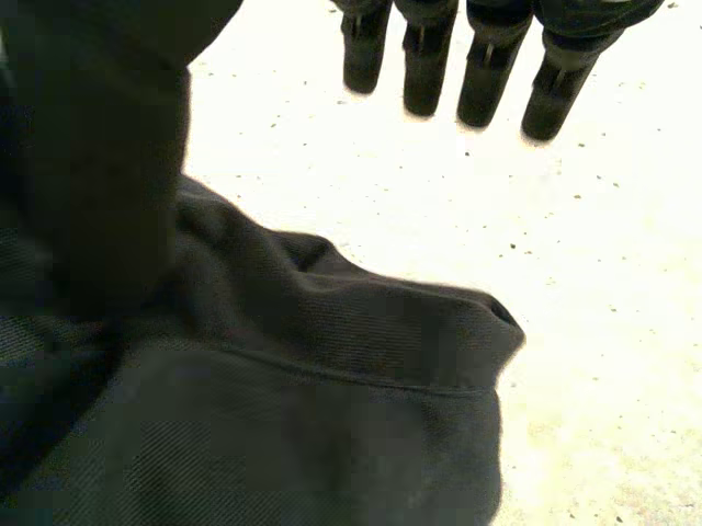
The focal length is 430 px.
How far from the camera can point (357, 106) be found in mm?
579

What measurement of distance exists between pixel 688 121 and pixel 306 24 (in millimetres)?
529

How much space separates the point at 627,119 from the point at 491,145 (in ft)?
0.608

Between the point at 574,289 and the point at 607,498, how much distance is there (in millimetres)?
231

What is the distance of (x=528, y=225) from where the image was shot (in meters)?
0.538

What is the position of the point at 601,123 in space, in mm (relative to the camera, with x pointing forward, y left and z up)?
(565, -335, 180)

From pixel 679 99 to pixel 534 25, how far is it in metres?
0.215

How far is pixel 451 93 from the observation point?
1.903ft

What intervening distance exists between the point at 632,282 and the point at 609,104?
0.787 feet

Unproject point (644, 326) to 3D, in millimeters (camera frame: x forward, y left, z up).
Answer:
(507, -352, -79)

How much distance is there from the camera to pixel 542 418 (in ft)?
1.601

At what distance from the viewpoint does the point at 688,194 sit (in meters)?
0.540

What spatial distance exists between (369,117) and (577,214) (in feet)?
0.963

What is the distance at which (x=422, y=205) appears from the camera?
21.54 inches

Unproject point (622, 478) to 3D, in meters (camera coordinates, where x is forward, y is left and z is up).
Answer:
(0.472, -0.304, -0.242)

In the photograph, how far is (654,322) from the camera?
50.7 cm

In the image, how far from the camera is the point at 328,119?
0.576m

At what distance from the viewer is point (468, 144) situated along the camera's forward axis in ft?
1.849
